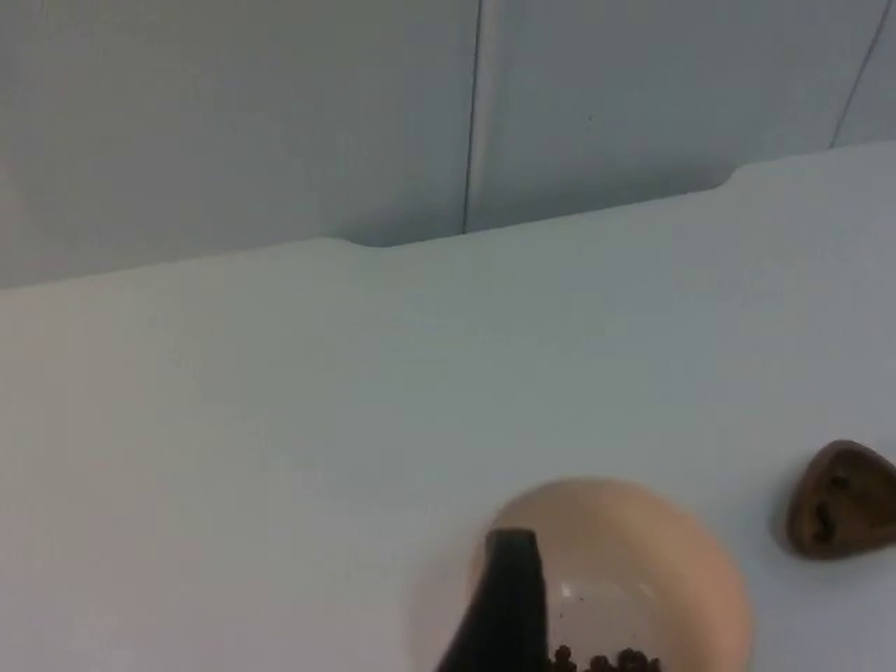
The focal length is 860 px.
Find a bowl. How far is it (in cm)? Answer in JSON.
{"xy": [630, 548], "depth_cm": 49.6}
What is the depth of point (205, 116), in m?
0.616
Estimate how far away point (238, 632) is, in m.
0.483
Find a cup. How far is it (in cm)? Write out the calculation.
Location: (840, 499)
Edges: (837, 441), (837, 557)
Size in pixels = 557 - 441 = 116 px
Actual size ~ 7.9 cm
Distance = focal length * actual size / size in pixels = 860 * 7.9 / 116 = 58.6 cm
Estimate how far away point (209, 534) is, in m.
0.527
